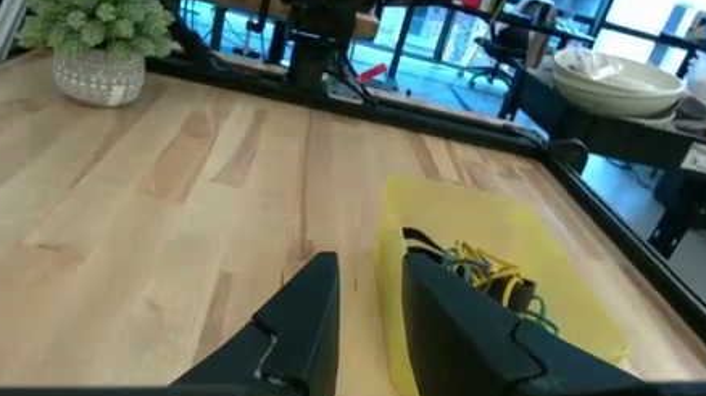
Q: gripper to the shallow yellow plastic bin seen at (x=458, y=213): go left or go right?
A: Right
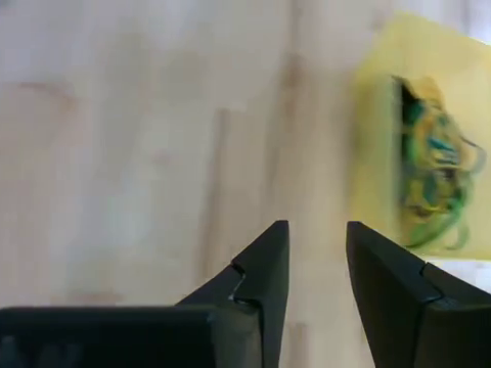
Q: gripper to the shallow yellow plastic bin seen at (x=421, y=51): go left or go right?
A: Right
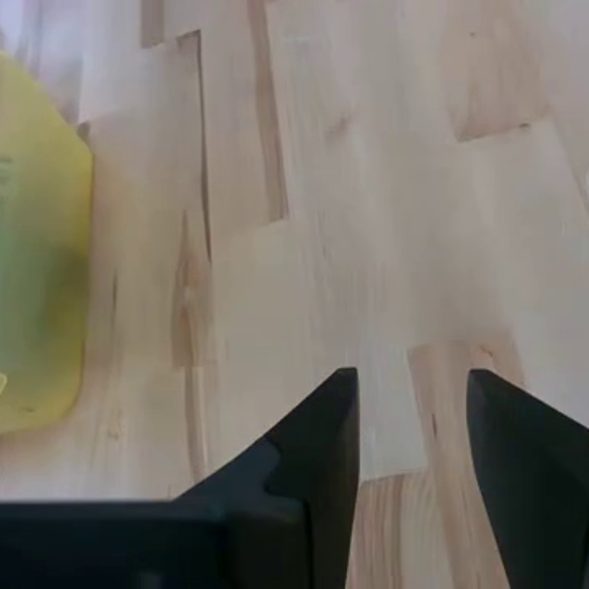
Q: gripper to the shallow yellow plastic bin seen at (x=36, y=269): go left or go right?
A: Left
